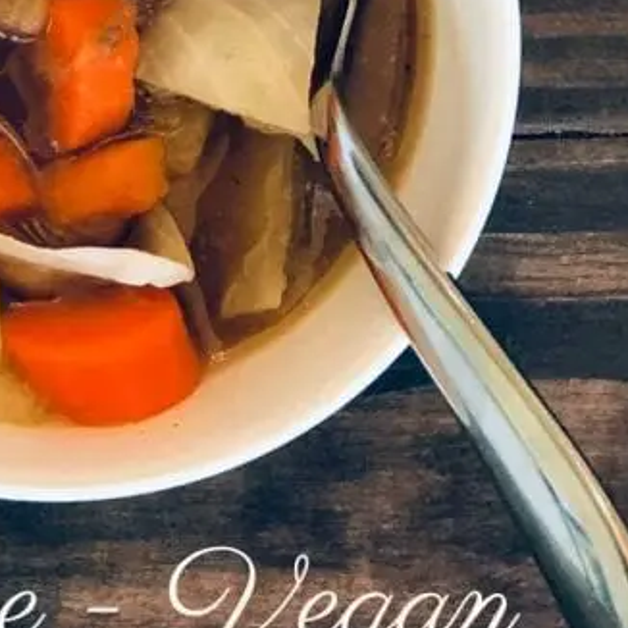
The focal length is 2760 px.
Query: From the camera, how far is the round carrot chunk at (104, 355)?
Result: The camera is 456 mm from the round carrot chunk at (104, 355).
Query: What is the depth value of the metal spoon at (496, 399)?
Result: That's 406 mm.
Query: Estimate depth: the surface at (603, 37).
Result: Its depth is about 500 mm.
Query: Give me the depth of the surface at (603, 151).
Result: That's 500 mm.
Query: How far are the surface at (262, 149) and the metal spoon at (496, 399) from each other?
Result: Close to 74 mm.
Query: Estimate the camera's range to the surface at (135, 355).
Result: 456 mm.
